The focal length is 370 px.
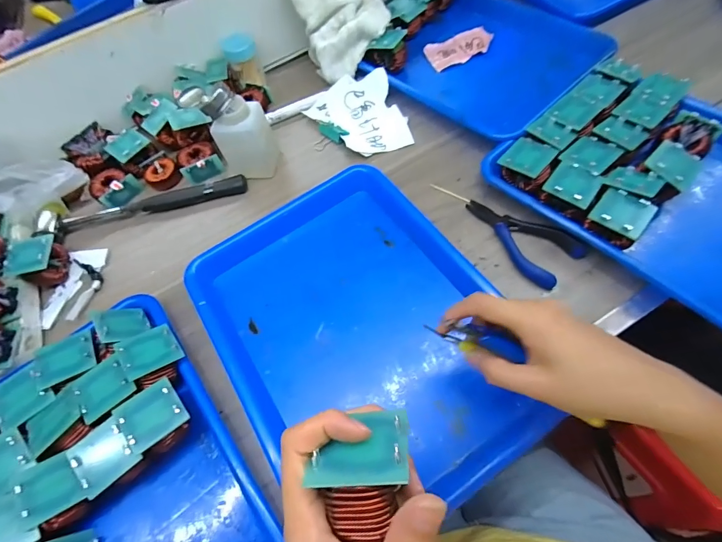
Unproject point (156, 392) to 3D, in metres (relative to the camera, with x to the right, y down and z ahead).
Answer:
(-0.176, 0.104, 0.317)

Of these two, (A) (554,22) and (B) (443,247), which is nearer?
(B) (443,247)

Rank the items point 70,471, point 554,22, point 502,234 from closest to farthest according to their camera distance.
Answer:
1. point 70,471
2. point 502,234
3. point 554,22

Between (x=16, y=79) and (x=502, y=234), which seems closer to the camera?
(x=502, y=234)

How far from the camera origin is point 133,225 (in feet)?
1.582

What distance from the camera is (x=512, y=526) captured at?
386mm

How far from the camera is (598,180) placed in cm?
37.1

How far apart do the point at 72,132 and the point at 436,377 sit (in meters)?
0.585

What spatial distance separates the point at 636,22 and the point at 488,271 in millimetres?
567

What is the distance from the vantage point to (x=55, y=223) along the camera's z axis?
0.477m

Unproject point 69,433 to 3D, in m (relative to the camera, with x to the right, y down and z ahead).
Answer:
(-0.250, 0.139, 0.316)

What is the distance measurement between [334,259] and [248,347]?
128mm

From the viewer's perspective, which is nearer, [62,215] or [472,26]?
[62,215]

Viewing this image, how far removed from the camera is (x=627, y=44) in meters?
0.614

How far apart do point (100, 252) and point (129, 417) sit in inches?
9.86

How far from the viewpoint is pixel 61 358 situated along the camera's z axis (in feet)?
1.128

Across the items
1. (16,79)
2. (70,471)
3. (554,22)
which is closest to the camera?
(70,471)

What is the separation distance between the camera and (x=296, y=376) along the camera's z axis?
1.190 feet

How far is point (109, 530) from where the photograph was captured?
32.2 cm

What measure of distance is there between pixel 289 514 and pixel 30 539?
0.891 feet

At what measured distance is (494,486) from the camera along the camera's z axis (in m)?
0.453

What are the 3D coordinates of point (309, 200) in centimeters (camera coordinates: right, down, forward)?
(-6.0, -8.2, 42.9)

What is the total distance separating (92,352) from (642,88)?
2.159 ft
